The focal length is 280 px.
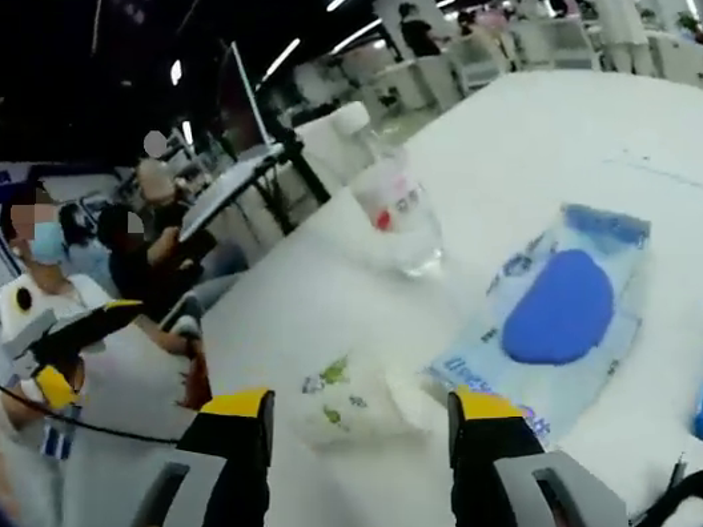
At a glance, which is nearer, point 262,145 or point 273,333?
point 273,333

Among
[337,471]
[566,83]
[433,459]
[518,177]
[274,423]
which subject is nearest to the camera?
[433,459]

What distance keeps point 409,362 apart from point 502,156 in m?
0.342

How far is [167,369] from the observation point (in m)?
0.664

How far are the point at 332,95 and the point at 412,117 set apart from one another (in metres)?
1.720

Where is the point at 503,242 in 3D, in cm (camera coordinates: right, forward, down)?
(15.3, 25.4, -2.0)

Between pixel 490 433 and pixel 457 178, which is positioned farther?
pixel 457 178

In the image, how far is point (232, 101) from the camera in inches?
20.12

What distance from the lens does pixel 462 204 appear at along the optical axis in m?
0.334

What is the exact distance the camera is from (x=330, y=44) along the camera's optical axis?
3853mm

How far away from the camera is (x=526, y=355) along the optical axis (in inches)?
6.22

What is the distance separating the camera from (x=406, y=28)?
237.6 cm

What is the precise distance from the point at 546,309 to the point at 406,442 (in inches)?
5.52

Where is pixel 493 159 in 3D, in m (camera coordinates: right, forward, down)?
(0.219, 0.375, -0.161)

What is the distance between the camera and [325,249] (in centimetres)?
42.5

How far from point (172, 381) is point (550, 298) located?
0.872m

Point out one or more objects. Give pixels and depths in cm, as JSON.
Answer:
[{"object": "cup", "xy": [348, 405], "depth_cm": 15.7}]

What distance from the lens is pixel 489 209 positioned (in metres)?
0.300
